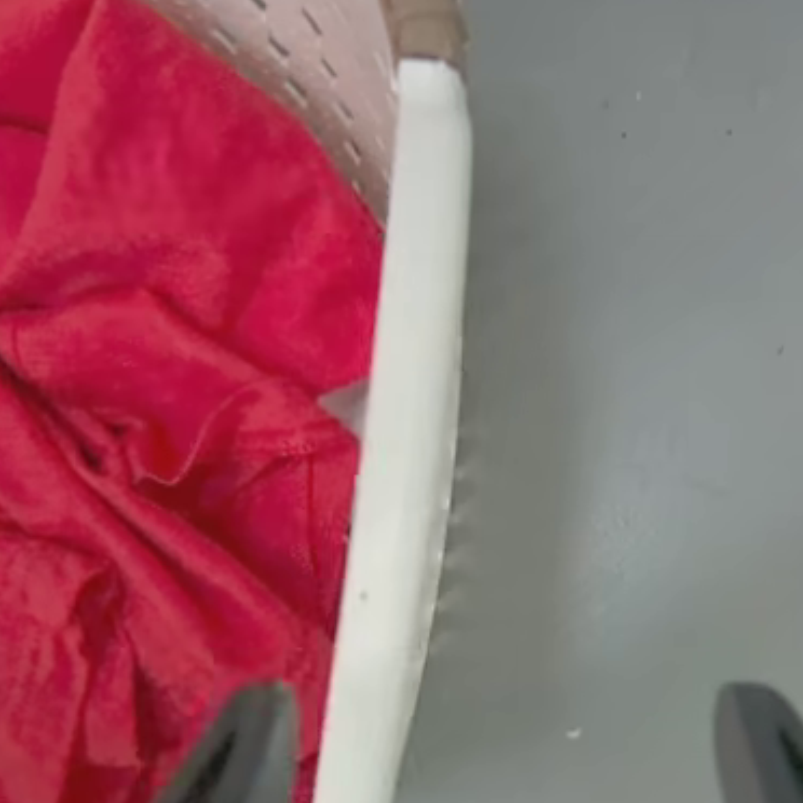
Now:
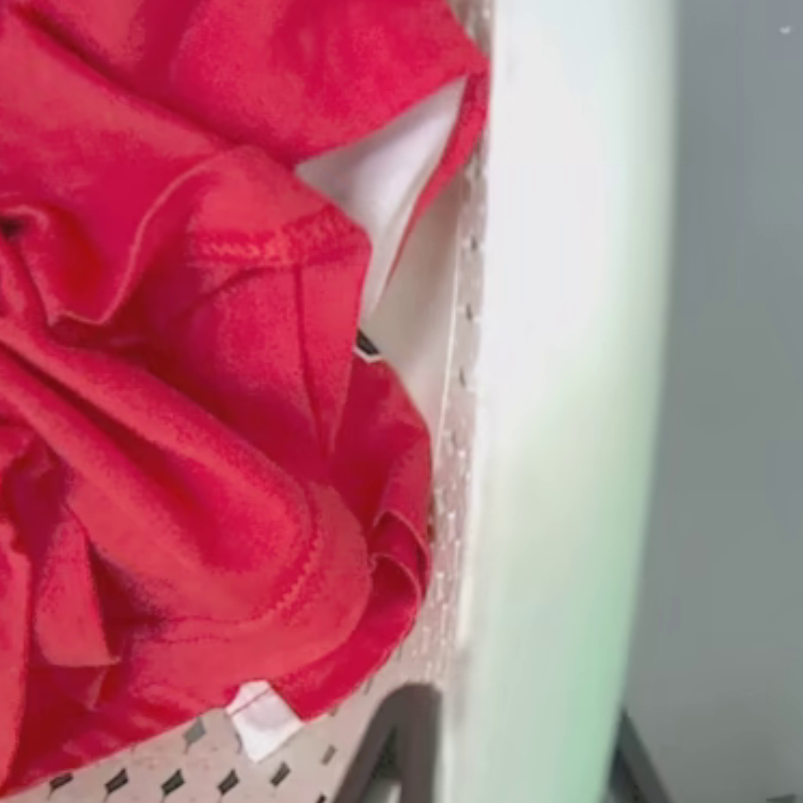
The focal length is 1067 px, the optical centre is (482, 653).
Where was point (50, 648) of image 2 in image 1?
moved
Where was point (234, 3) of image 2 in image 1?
moved
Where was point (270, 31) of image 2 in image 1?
moved
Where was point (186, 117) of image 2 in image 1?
moved
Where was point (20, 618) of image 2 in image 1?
moved
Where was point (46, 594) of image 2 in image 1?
moved
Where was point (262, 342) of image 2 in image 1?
moved
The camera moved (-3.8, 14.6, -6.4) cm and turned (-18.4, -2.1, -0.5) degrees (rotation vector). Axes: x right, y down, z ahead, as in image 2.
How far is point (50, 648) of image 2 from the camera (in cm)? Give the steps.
Match in image 1: it moved, so can't triangulate
Depth ~ 20.2 cm
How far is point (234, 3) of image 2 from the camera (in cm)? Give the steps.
Match in image 1: it moved, so can't triangulate
Depth ~ 17.0 cm
